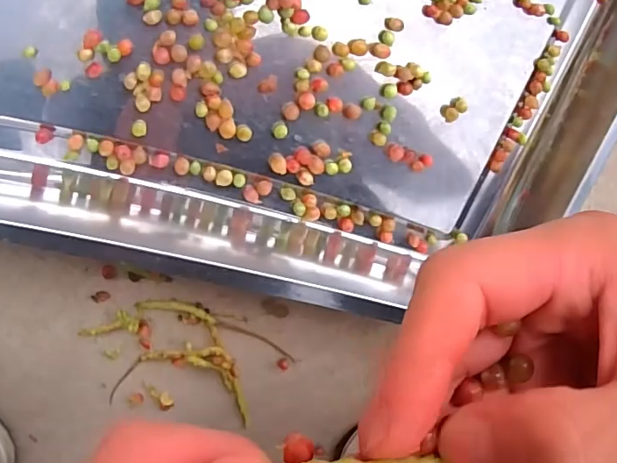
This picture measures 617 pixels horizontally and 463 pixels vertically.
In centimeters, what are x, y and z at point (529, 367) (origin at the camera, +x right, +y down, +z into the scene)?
(5.7, 3.3, 12.7)

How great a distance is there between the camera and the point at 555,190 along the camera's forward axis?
13.38 inches

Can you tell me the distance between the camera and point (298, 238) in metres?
0.34

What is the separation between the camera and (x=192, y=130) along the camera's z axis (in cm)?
29.2

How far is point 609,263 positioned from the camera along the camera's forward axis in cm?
10.9

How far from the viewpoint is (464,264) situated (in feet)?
0.37

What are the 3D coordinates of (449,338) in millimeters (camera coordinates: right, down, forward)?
(29, 22, 108)

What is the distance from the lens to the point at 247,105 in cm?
29.5

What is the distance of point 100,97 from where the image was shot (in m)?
0.27

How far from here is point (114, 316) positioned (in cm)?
32.8

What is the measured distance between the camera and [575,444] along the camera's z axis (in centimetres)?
8.6
